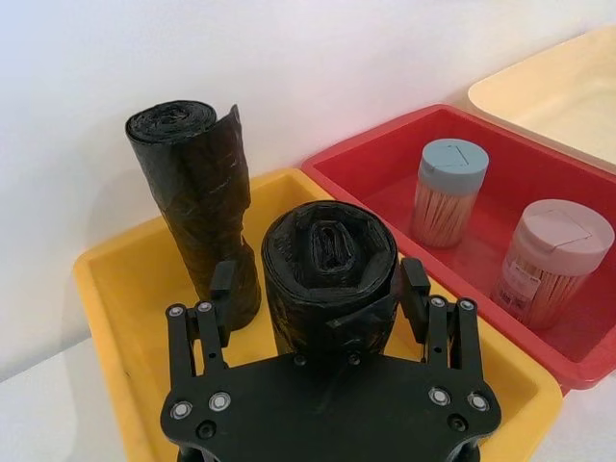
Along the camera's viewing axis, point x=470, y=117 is 35.8 cm out.
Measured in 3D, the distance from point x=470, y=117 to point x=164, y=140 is 29.3 cm.
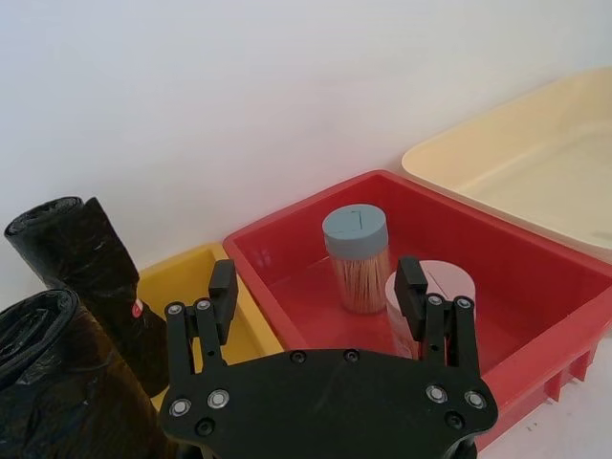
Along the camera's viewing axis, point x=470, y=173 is 43.9 cm out.
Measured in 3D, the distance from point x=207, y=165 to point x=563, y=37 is 45.8 cm.
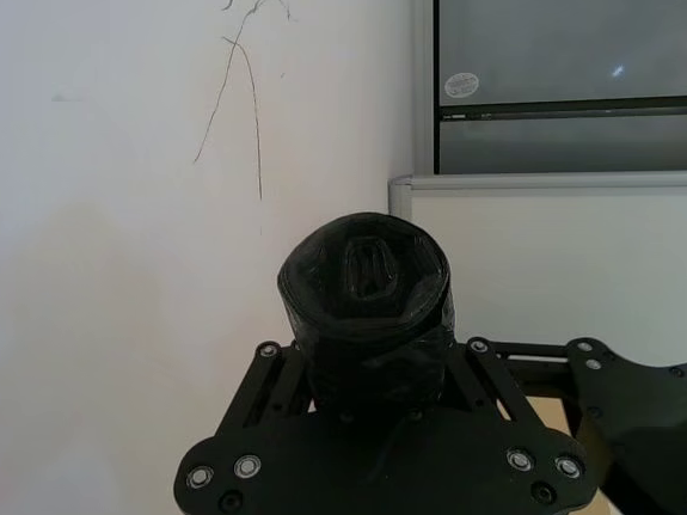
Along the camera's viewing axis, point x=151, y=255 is 24.2 cm out.
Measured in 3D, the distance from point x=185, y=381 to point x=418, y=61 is 93.8 cm.
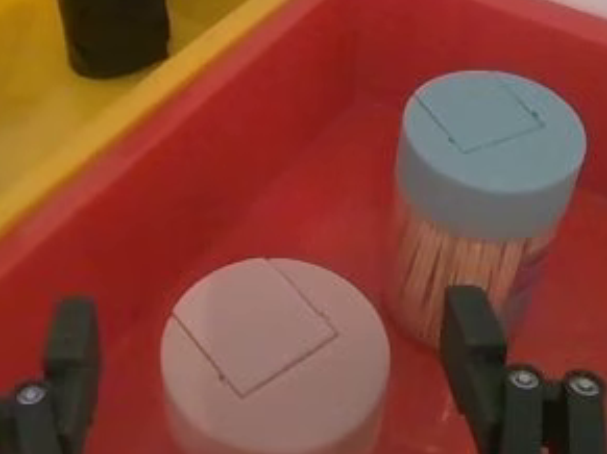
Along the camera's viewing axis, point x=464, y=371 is 16.4 cm out.
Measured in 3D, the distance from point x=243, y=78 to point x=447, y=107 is 7.2 cm.
